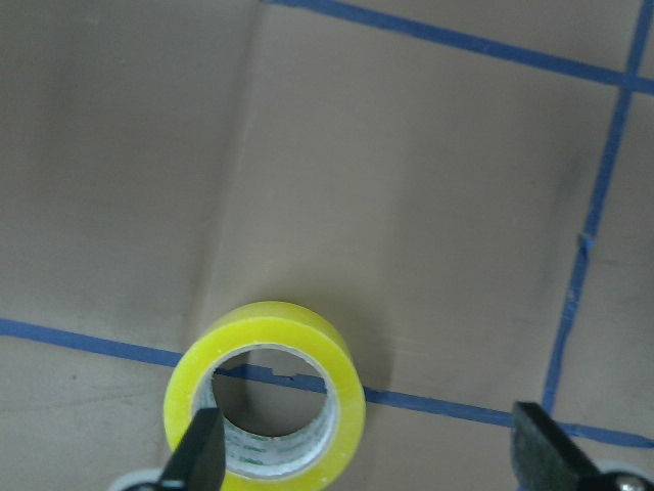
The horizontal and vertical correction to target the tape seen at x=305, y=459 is 3 cm left and 8 cm down.
